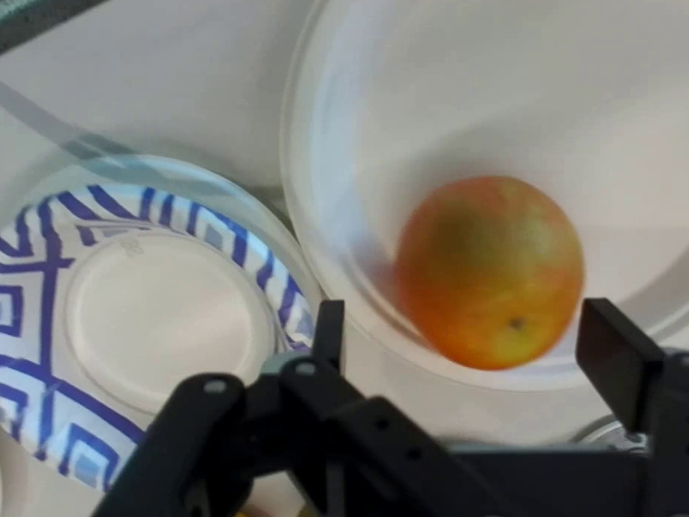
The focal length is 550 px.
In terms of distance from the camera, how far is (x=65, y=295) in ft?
0.864

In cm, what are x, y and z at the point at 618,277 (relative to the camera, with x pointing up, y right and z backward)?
(-0.9, 12.9, -25.3)

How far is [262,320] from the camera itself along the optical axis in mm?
263

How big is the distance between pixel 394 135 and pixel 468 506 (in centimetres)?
18.4

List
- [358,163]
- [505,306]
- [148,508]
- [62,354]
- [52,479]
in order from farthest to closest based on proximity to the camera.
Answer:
[52,479], [62,354], [358,163], [505,306], [148,508]

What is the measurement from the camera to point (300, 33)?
0.222 m

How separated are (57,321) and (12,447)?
95 mm

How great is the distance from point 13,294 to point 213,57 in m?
0.136

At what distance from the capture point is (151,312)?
26.8cm

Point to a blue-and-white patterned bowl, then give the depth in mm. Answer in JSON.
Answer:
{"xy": [4, 304], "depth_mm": 248}

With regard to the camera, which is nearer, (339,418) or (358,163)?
(339,418)

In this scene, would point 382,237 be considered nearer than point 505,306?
No

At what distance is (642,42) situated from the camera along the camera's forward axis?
216 mm

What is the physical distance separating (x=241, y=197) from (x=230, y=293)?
0.177 feet

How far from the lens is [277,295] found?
22.7cm

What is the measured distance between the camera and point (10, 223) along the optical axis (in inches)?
8.92

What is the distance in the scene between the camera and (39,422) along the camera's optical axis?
0.855 feet

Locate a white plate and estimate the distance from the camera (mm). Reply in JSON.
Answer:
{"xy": [324, 208], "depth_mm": 235}

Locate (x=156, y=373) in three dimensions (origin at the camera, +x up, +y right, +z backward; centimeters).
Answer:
(-5.8, -9.4, -27.8)
